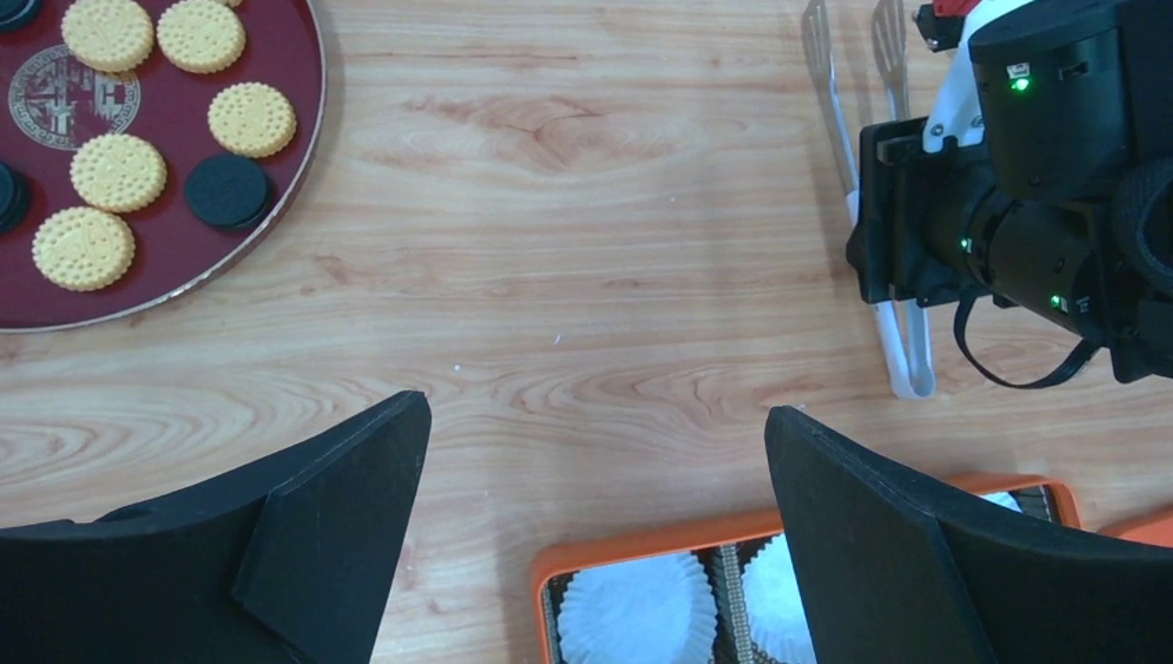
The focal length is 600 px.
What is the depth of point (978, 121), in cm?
28.5
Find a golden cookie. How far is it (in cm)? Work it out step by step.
Position in the image: (83, 242)
Endpoints: (83, 208), (83, 291)
Apparent span = 291 - 208 = 83 px
True span ≈ 4.9 cm
Distance = focal length · true span / apparent span = 600 · 4.9 / 83 = 35.4 cm
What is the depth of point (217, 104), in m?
0.360
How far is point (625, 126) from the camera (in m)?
0.413
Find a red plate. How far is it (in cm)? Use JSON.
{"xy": [71, 104], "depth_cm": 35.8}
